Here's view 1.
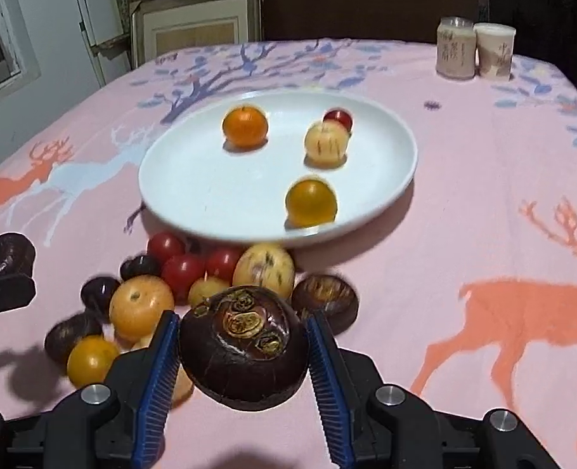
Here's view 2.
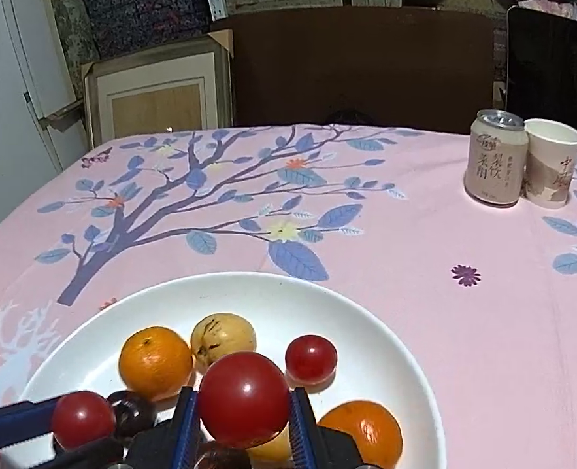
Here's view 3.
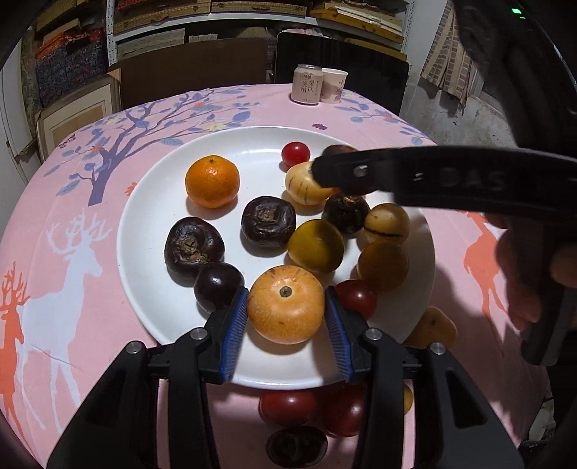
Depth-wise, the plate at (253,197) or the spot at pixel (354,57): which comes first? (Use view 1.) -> The plate at (253,197)
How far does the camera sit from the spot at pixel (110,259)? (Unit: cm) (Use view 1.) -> 30.3 cm
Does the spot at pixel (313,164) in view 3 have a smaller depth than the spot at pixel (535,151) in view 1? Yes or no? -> Yes
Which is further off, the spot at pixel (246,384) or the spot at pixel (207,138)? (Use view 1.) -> The spot at pixel (207,138)
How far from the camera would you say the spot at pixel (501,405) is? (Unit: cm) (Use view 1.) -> 18.1 cm
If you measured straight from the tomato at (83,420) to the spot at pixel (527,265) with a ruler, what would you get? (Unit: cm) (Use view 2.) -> 35.4 cm
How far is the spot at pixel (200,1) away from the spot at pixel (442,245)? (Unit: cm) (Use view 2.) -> 132.7 cm
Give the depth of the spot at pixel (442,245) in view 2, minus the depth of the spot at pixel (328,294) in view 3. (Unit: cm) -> 24.0 cm
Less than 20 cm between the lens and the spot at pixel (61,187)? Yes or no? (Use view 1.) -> No
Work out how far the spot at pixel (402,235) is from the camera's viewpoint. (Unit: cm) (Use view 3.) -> 15.3 cm
